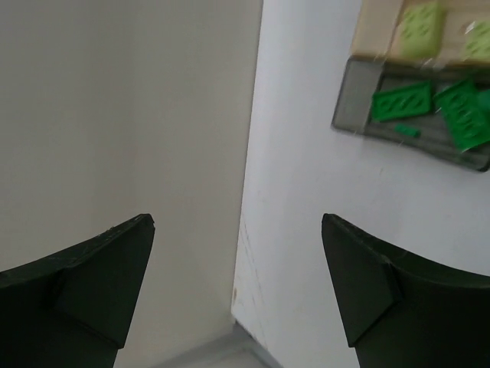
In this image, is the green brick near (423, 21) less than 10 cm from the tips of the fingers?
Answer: No
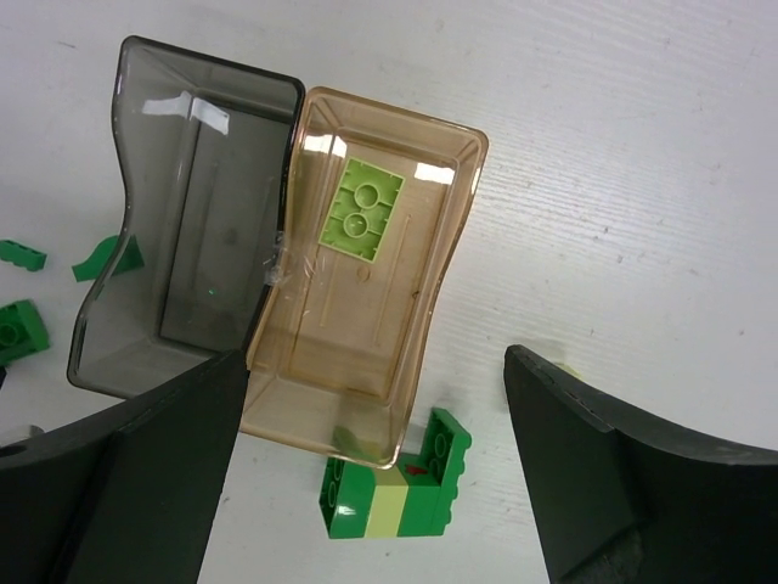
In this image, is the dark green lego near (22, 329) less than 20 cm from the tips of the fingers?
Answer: No
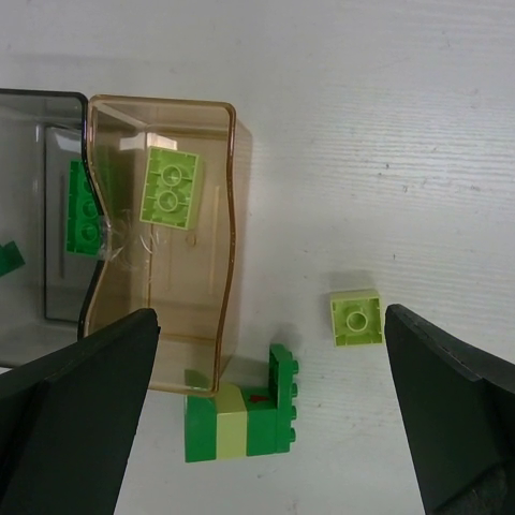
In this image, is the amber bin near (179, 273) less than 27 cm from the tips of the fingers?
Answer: Yes
